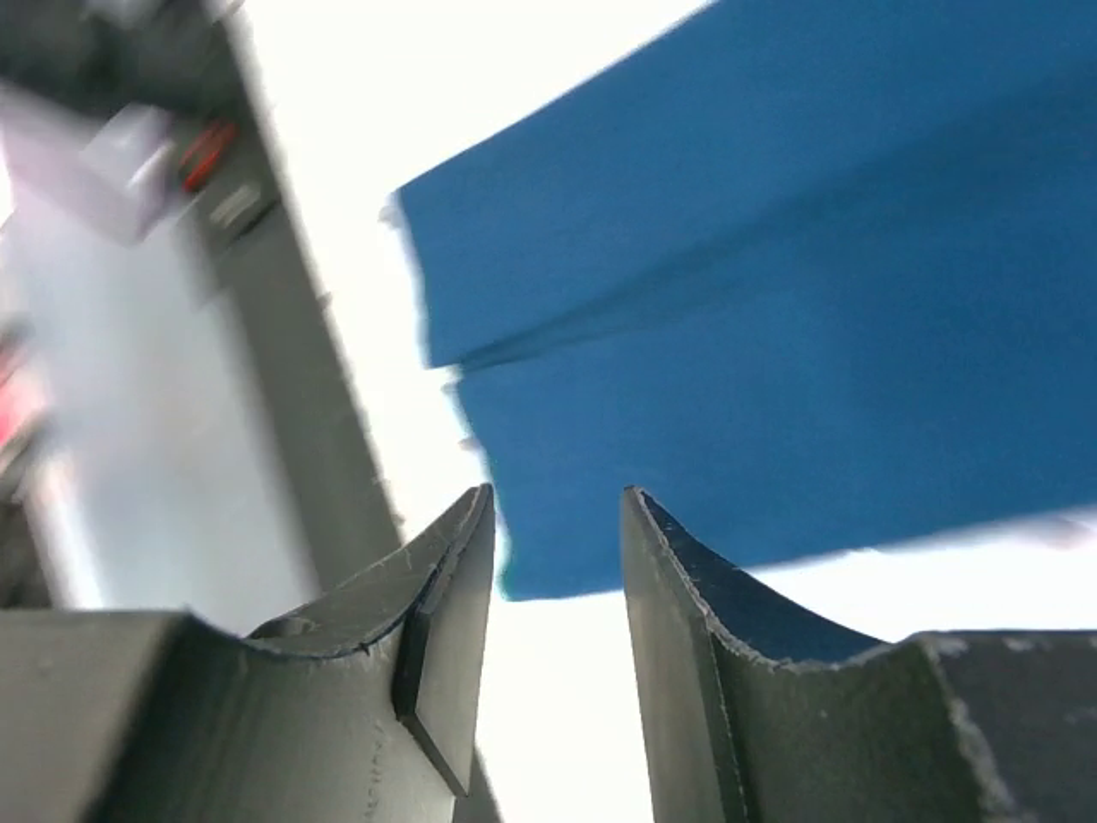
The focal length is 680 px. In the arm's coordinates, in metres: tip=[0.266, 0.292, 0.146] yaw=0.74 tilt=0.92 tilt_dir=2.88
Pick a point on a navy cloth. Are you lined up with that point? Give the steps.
Navy cloth: at (767, 282)
Where the gripper would land if lowered straight down: (759, 427)
Gap right in the picture ~ 0.001 m
Gap up in the picture ~ 0.055 m
Picture right, in the arm's axes = (cos(yaw), sin(yaw)) = (cos(0.74), sin(0.74)) = (0.738, 0.674)
Picture up, in the arm's axes = (-sin(yaw), cos(yaw)) = (-0.674, 0.738)
Move = gap right * picture right + gap up * picture up = 0.001 * (0.738, 0.674) + 0.055 * (-0.674, 0.738) = (-0.036, 0.041) m
Target = tip + move = (0.266, 0.292) + (-0.036, 0.041) = (0.230, 0.333) m
Length of the move = sqrt((-0.036)**2 + 0.041**2) = 0.055 m
Lined up (within 0.02 m)? 0.055 >= 0.02, so no
